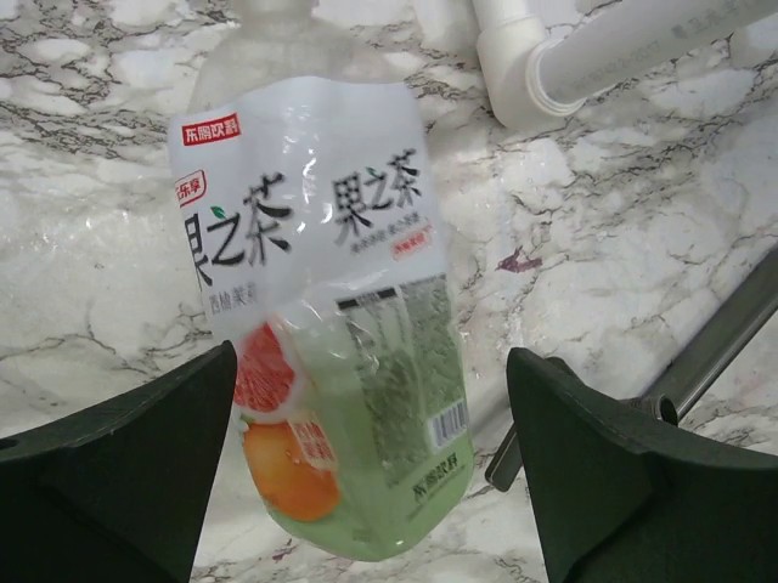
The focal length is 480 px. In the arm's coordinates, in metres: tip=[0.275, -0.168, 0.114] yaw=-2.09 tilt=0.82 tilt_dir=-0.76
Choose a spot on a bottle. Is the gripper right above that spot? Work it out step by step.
Bottle: at (314, 221)
Going straight down, the gripper lands at: (331, 318)
Error right in the image ≈ -0.015 m
Error up in the image ≈ 0.044 m
Image right, in the arm's axes = (cos(yaw), sin(yaw)) = (cos(-2.09), sin(-2.09)) = (-0.496, -0.868)
Image up, in the arm's axes = (-sin(yaw), cos(yaw)) = (0.868, -0.496)
Move = error right · image right + error up · image up = -0.015 · (-0.496, -0.868) + 0.044 · (0.868, -0.496) = (0.046, -0.009) m
Goal = tip + move = (0.275, -0.168) + (0.046, -0.009) = (0.321, -0.177) m
Distance to move = √(0.046² + (-0.009)²) = 0.047 m
Lined up (within 0.02 m)? 0.047 ≥ 0.02, so no
